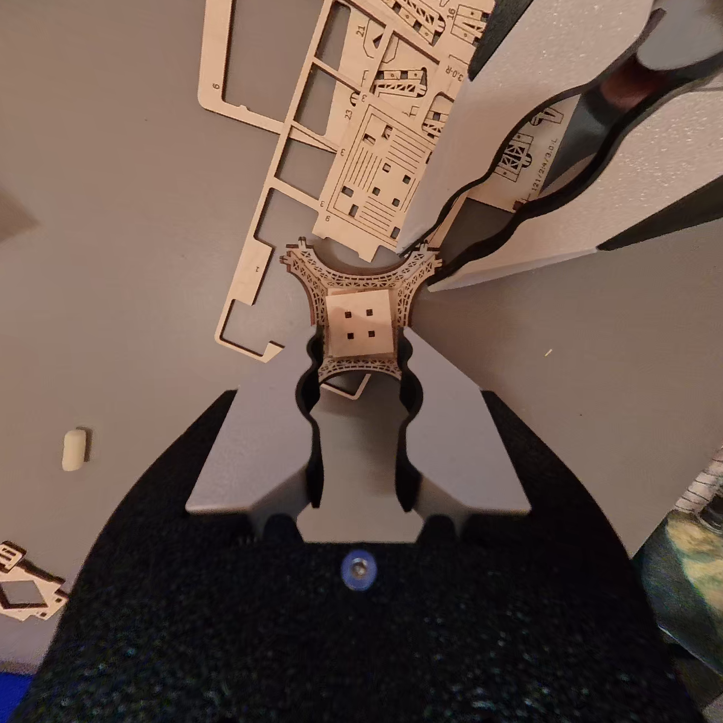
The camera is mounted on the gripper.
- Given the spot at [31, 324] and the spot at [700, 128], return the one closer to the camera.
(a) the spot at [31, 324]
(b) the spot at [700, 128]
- b
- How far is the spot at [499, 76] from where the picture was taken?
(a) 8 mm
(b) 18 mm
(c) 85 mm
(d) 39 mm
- c
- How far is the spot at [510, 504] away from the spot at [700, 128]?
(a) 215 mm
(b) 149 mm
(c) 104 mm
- c
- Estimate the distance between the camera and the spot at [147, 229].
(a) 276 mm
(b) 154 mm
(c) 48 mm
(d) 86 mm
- b
